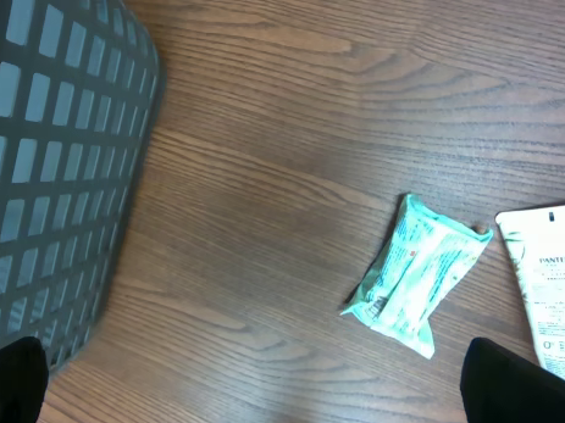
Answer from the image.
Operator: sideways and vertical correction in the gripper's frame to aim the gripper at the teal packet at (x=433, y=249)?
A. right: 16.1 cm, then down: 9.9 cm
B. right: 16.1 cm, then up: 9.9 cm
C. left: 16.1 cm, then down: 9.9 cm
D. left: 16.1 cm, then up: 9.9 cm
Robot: A
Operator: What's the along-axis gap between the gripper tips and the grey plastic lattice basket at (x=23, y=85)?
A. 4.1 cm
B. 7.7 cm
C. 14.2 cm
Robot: C
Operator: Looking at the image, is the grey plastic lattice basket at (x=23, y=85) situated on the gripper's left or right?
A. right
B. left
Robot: B
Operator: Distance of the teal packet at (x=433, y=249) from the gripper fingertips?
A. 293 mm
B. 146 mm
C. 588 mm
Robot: A
